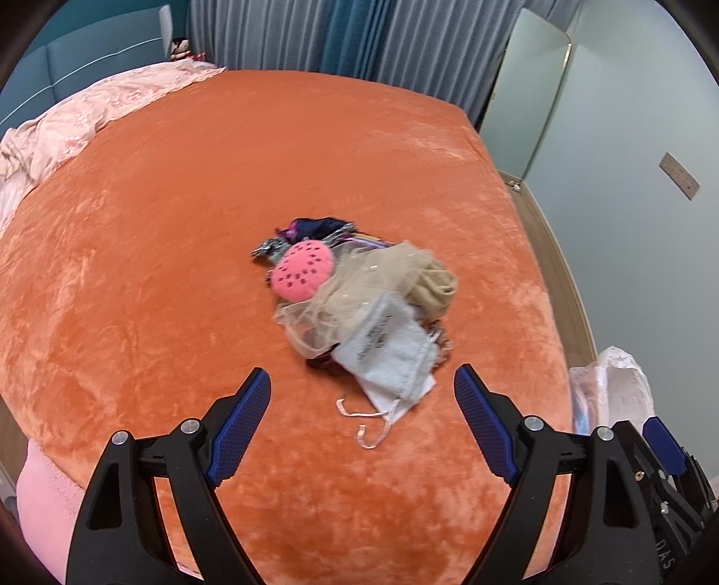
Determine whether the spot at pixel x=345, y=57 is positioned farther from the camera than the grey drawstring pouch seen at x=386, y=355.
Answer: Yes.
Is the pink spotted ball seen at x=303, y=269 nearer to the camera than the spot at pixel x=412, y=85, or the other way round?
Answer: It looks like the pink spotted ball seen at x=303, y=269 is nearer.
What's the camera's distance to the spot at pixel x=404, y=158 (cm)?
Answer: The camera is 59.5 cm from the spot at pixel x=404, y=158.
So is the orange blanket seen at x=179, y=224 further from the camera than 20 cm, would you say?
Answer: Yes.
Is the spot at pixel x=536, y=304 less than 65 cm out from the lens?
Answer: Yes.
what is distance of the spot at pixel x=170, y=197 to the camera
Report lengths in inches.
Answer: Close to 15.4 in.
